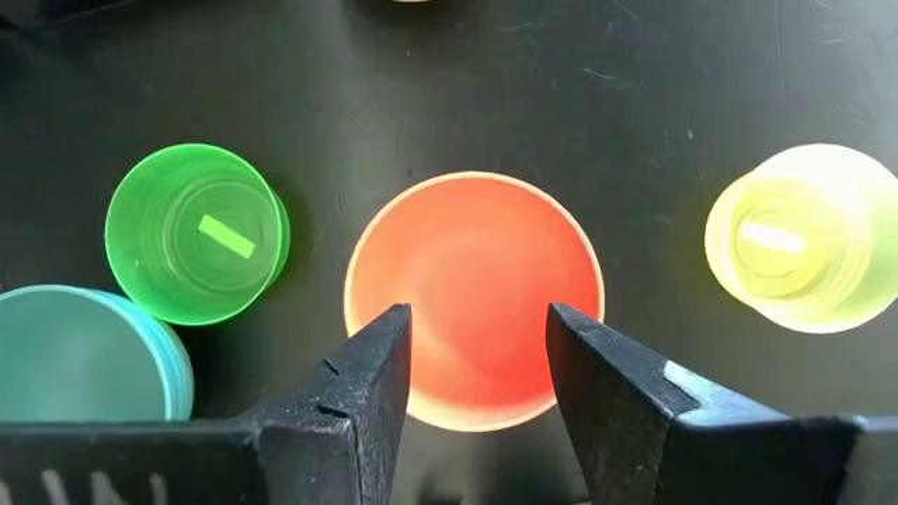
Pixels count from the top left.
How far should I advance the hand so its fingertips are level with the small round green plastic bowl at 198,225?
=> 22.7 centimeters.
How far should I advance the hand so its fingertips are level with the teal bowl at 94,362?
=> 17.6 centimeters.
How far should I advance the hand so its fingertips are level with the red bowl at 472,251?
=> 20.1 centimeters.
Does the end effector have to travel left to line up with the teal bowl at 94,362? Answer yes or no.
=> Yes.
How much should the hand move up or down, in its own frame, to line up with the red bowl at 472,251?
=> Down: 5.6 centimeters.
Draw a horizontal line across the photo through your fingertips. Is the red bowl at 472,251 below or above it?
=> Above.
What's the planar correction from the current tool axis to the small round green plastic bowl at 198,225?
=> Left: 19.7 centimeters, then down: 4.4 centimeters.
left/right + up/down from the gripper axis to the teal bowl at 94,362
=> Left: 26.3 centimeters, then down: 13.1 centimeters.
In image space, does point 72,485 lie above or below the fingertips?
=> Below.
